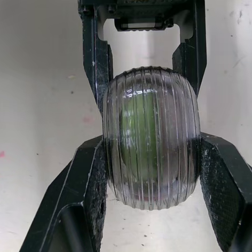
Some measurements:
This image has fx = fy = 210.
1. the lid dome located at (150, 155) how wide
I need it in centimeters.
The lid dome located at (150, 155) measures 4.2 cm across.
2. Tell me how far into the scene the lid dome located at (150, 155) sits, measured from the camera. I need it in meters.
The lid dome located at (150, 155) has a depth from the camera of 0.084 m.
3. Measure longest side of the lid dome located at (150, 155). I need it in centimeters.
Taking its longest dimension, the lid dome located at (150, 155) measures about 6.5 cm.
